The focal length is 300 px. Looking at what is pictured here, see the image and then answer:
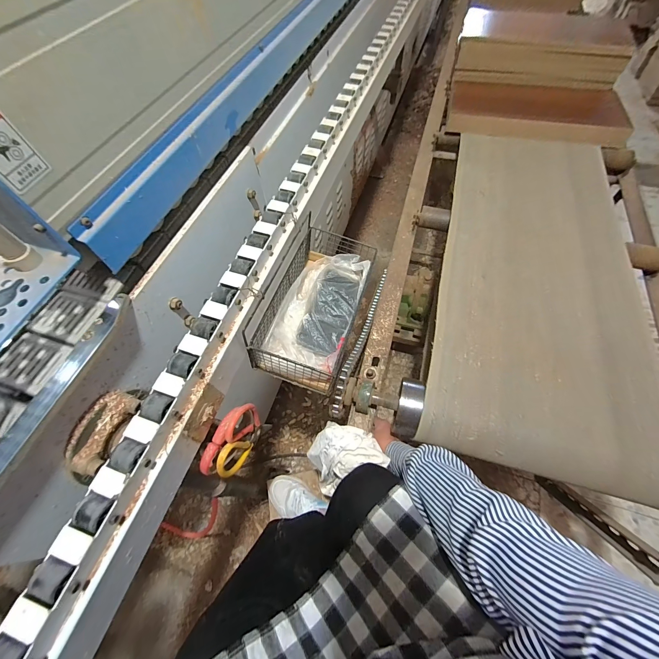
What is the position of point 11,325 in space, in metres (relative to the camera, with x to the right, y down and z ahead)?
(-0.308, -0.003, 0.292)

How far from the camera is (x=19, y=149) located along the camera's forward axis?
0.261 meters

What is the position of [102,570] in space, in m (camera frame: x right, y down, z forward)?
(-0.204, 0.217, 0.270)

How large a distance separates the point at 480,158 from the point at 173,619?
1.666 m

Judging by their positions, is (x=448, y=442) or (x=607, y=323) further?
(x=607, y=323)

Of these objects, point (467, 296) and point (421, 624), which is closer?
point (421, 624)

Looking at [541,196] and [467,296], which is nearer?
[467,296]

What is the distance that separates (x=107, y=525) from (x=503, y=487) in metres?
1.214

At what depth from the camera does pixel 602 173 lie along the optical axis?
0.830 metres

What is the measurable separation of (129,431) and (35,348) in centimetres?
16.9

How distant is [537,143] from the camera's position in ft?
3.103

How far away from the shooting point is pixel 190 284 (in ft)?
1.627

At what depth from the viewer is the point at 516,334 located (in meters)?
0.580

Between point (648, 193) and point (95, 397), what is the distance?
2.989m

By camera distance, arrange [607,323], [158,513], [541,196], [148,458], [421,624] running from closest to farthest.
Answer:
[148,458] < [158,513] < [421,624] < [607,323] < [541,196]

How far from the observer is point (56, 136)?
0.284 metres

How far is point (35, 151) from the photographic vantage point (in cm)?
27.1

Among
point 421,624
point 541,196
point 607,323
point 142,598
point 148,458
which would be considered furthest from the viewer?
point 142,598

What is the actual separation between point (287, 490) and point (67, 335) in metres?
0.638

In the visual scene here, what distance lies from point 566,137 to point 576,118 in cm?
21.9

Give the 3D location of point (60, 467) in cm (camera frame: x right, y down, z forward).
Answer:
(-31.6, 16.2, 35.4)

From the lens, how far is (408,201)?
912 millimetres

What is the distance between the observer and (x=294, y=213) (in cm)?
48.8
